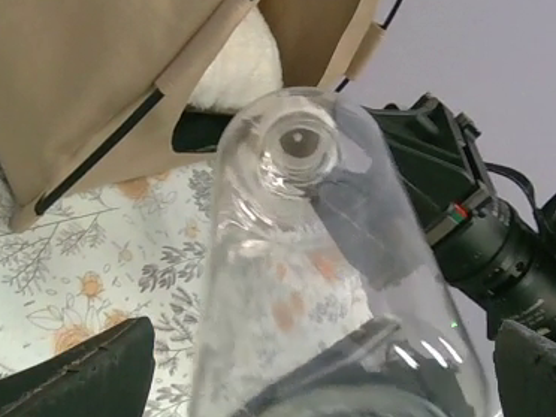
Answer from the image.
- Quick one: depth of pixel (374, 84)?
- 83.8 cm
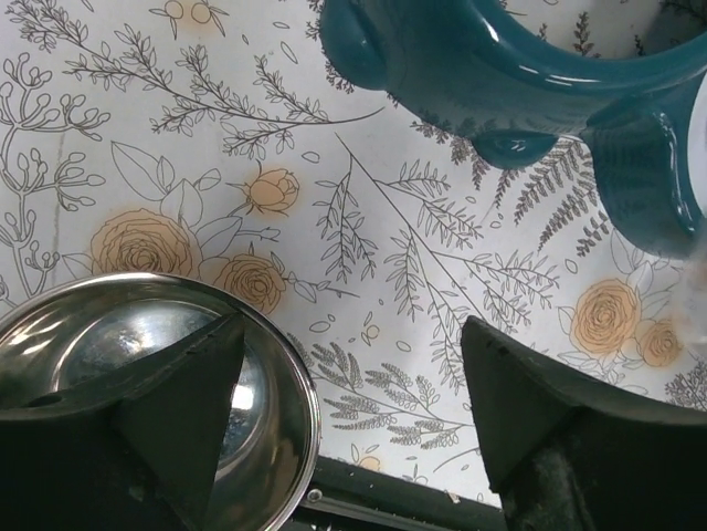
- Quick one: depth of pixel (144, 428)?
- 6.8 cm
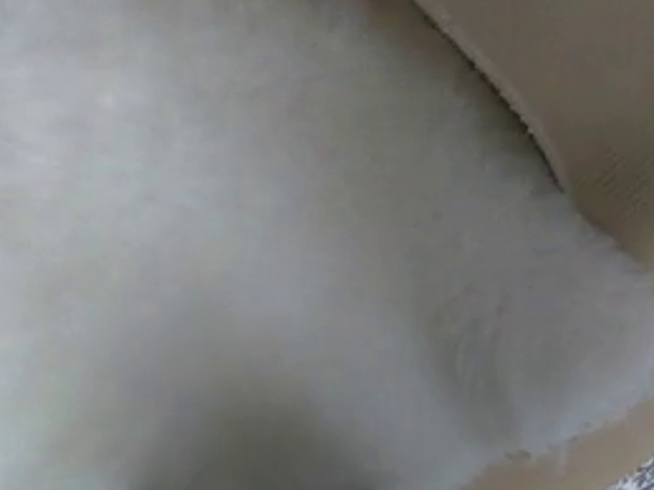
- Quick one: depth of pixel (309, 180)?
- 14.1 cm
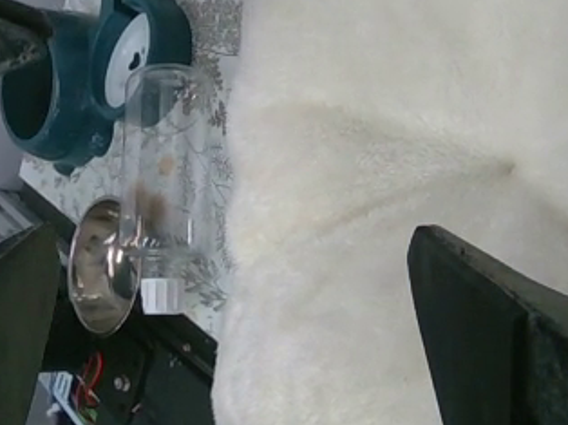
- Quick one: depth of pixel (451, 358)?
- 12.6 cm
